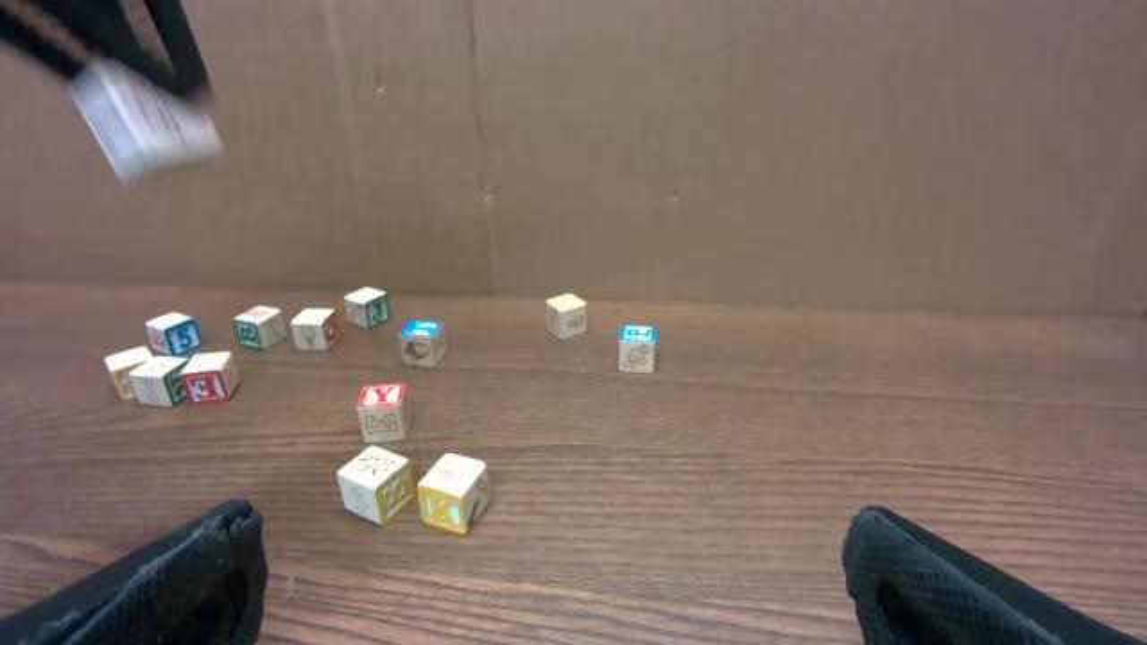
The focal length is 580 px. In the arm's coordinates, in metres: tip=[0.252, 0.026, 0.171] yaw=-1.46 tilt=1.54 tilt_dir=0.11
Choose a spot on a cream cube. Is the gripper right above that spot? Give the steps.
Cream cube: pixel (377, 477)
Spot straight below the gripper: below the image
Error right in the image ≈ -0.115 m
Error up in the image ≈ 0.189 m
Image right, in the arm's axes = (cos(yaw), sin(yaw)) = (cos(-1.46), sin(-1.46)) = (0.111, -0.994)
Image up, in the arm's axes = (-sin(yaw), cos(yaw)) = (0.994, 0.111)
Move = error right × image right + error up × image up = -0.115 × (0.111, -0.994) + 0.189 × (0.994, 0.111) = (0.175, 0.135) m
New position = tip + move = (0.252, 0.026) + (0.175, 0.135) = (0.427, 0.161) m
Distance to move = √(0.175² + 0.135²) = 0.221 m
Lined up (within 0.02 m)? 0.221 ≥ 0.02, so no
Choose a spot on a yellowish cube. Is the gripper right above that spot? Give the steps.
Yellowish cube: pixel (456, 482)
Spot straight below the gripper: below the image
Error right in the image ≈ -0.068 m
Error up in the image ≈ 0.183 m
Image right, in the arm's axes = (cos(yaw), sin(yaw)) = (cos(-1.46), sin(-1.46)) = (0.111, -0.994)
Image up, in the arm's axes = (-sin(yaw), cos(yaw)) = (0.994, 0.111)
Move = error right × image right + error up × image up = -0.068 × (0.111, -0.994) + 0.183 × (0.994, 0.111) = (0.174, 0.088) m
New position = tip + move = (0.252, 0.026) + (0.174, 0.088) = (0.426, 0.114) m
Distance to move = √(0.174² + 0.088²) = 0.195 m
Lined up (within 0.02 m)? 0.195 ≥ 0.02, so no
